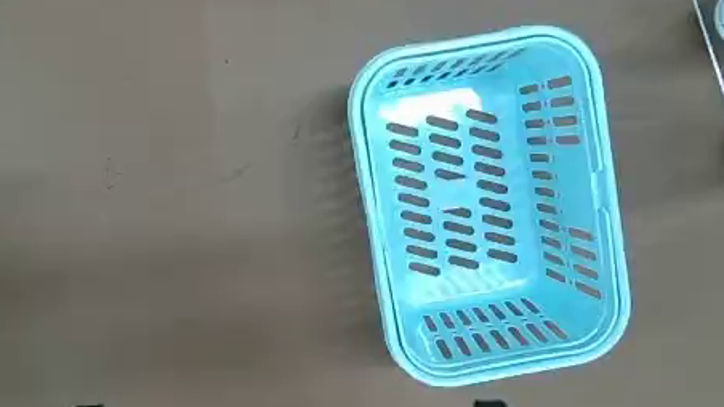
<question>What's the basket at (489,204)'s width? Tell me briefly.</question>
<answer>Around 20.0cm across.</answer>
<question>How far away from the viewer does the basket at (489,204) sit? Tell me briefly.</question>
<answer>The basket at (489,204) sits about 63.9cm away.</answer>
